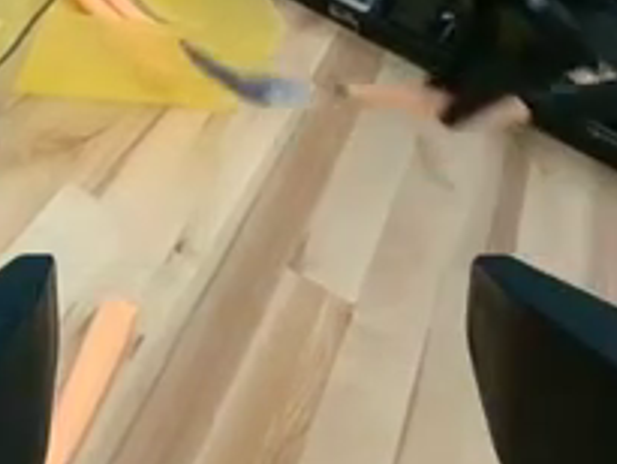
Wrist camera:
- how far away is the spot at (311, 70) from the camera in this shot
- 0.723 metres
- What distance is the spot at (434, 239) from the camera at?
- 0.644 metres
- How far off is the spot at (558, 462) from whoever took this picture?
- 0.093 metres
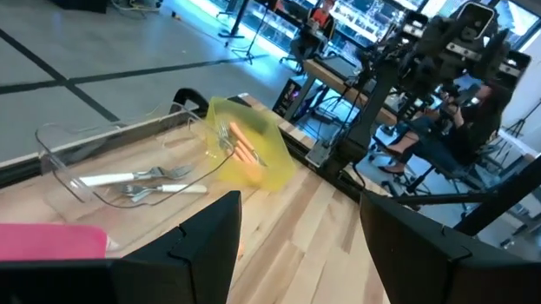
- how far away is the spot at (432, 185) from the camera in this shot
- 3.049 metres
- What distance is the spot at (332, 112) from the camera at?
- 3.179 metres
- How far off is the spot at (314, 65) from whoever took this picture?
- 2.064 metres
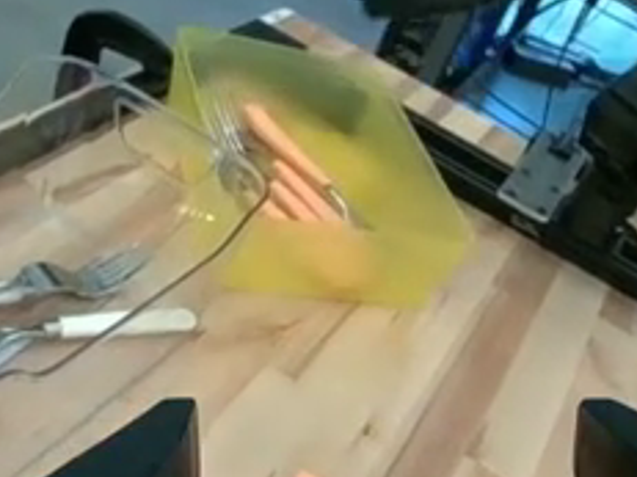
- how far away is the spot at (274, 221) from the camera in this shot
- 0.575 metres
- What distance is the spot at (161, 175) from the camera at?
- 0.673 metres
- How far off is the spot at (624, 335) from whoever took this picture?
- 0.726 metres
